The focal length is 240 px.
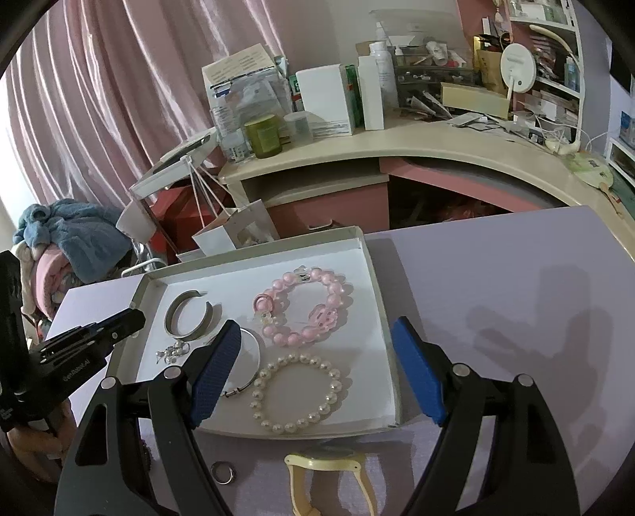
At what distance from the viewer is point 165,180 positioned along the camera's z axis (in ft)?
1.570

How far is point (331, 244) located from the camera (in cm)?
25.7

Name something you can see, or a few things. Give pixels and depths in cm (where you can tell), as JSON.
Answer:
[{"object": "cream-strapped watch", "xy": [328, 462], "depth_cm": 10.0}, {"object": "shallow open box", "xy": [379, 314], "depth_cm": 18.5}, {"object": "cluttered desk", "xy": [397, 147], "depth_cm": 46.1}, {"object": "ring", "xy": [223, 473]}, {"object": "pink bead bracelet", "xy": [302, 310]}, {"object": "silver cuff", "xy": [187, 318], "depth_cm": 24.5}]

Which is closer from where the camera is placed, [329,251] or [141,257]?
[329,251]

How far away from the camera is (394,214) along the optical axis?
0.825 meters

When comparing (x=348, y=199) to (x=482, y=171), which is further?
(x=348, y=199)

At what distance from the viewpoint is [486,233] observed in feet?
0.760

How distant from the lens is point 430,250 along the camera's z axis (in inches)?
9.31

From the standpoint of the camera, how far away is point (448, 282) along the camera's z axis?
20.5 centimetres

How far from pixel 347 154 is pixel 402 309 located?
39.0 centimetres

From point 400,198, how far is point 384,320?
2.391 ft

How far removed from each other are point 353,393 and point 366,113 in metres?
0.592

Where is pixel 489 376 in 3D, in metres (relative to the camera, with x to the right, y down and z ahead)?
(0.131, 0.090, 0.137)

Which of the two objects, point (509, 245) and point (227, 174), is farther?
point (227, 174)

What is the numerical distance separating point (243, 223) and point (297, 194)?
14.9 cm

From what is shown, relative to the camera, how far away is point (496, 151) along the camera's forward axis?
1.271 feet

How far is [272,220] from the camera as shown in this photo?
62.6 centimetres

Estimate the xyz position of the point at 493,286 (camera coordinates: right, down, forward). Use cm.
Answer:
(16.7, 2.7, 18.7)
